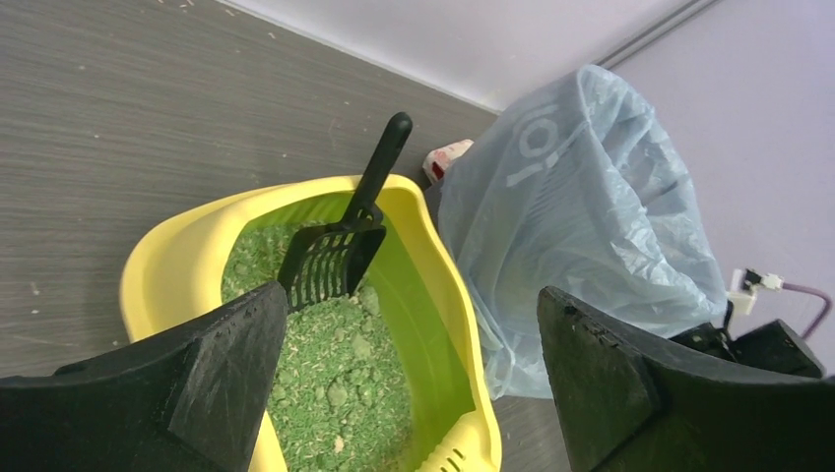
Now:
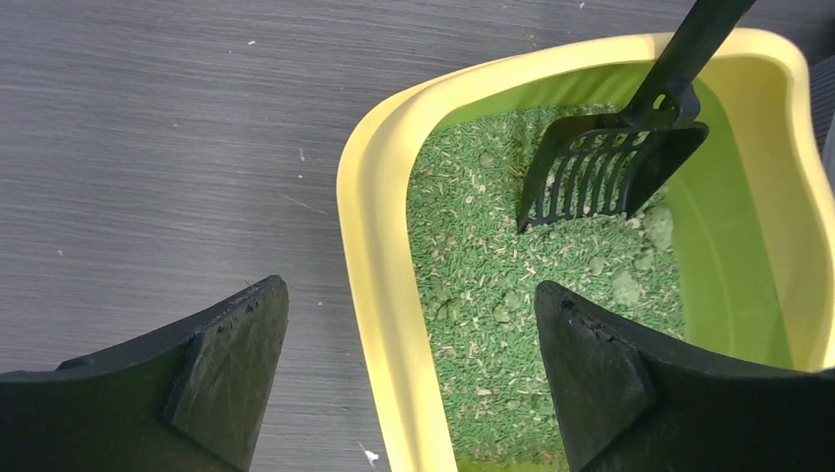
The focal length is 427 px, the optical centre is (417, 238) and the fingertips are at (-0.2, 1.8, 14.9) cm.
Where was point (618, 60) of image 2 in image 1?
[335, 190]
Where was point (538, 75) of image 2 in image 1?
[292, 199]
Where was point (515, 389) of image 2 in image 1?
[302, 457]
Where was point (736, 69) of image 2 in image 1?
[390, 195]
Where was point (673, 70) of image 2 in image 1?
[365, 195]
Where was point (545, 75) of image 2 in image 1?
[296, 199]
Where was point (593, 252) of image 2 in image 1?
[334, 325]
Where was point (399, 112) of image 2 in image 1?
[199, 226]
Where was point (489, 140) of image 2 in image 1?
[240, 253]
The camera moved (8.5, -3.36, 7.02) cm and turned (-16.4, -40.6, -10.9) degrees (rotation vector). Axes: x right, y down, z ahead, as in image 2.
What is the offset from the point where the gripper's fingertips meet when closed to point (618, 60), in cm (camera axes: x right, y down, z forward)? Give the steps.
Same point in image 1: (335, 190)
Lens distortion: small
With the camera's turn undone = (335, 190) rotated by (16.4, 40.6, 10.9) degrees = (698, 52)
Parallax in x = 698 - 618 = 80 px
Pixels from centre = 698 - 417 = 281 px
Depth = (focal length × move right - pixels from centre × move ahead) / parallax = (427 × 8.5 - 281 × 7.02) / 80 = (3629.5 - 1972.62) / 80 = 1656.88 / 80 = 20.7 cm
Right of the camera ≈ 9.9 cm
Down from the camera ≈ -8.8 cm
From the fingertips = (right, down, depth) - fingertips = (9.9, -8.8, 20.7) - (-0.2, 1.8, 14.9) = (10.1, -10.6, 5.8) cm
Between the fingers? no
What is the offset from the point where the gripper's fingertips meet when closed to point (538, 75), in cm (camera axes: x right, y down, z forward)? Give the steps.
Same point in image 1: (292, 199)
Lens distortion: small
With the camera's turn undone = (292, 199) rotated by (16.4, 40.6, 10.9) degrees = (638, 63)
Parallax in x = 638 - 538 = 100 px
Pixels from centre = 638 - 417 = 221 px
Depth = (focal length × move right - pixels from centre × move ahead) / parallax = (427 × 8.5 - 221 × 7.02) / 100 = (3629.5 - 1551.42) / 100 = 2078.08 / 100 = 20.8 cm
Right of the camera = (x - centre x) × depth / focal length = (538 - 417) × 20.8 / 427 = 5.9 cm
Down from the camera = (y - centre y) × depth / focal length = (75 - 238) × 20.8 / 427 = -7.9 cm
From the fingertips = (right, down, depth) - fingertips = (5.9, -7.9, 20.8) - (-0.2, 1.8, 14.9) = (6.1, -9.7, 5.9) cm
Between the fingers? no
